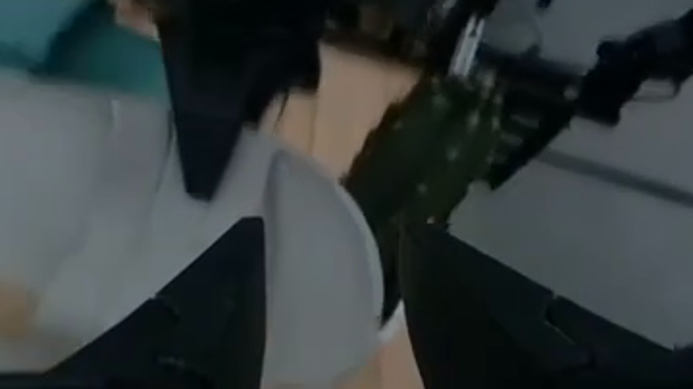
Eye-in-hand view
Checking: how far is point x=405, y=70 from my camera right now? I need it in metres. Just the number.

0.864

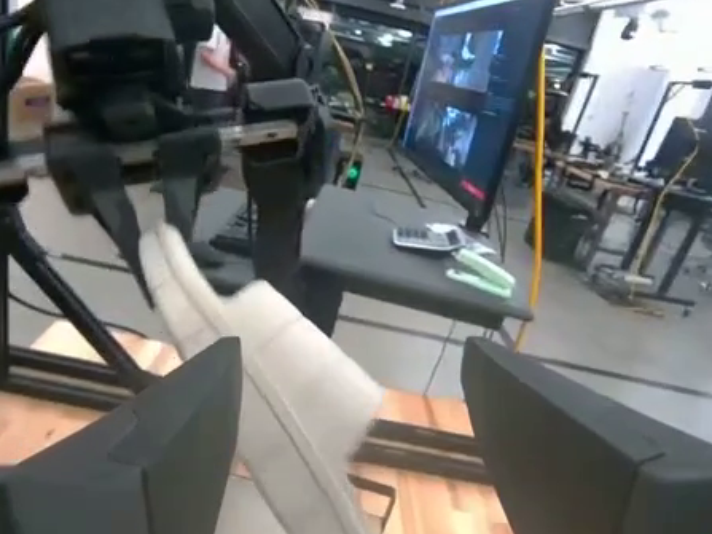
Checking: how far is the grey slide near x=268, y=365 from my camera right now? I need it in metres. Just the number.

0.197

